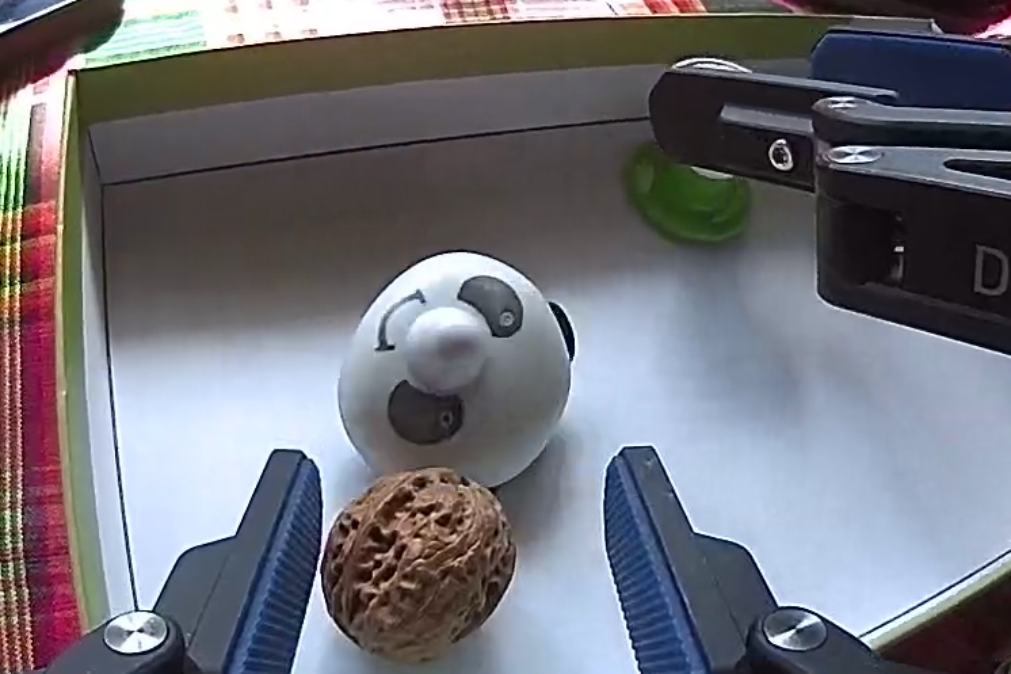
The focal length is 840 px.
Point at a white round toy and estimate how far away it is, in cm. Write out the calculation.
Position in the image: (456, 374)
Edges: (347, 353), (569, 381)
Size in the image = √((569 − 347)² + (381 − 353)²) = 224 px
True size ≈ 3.9 cm
Distance = focal length × true size / size in the image = 840 × 3.9 / 224 = 14.6 cm
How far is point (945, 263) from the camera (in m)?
0.08
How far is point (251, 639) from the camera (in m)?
0.08
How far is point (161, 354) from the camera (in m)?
0.16
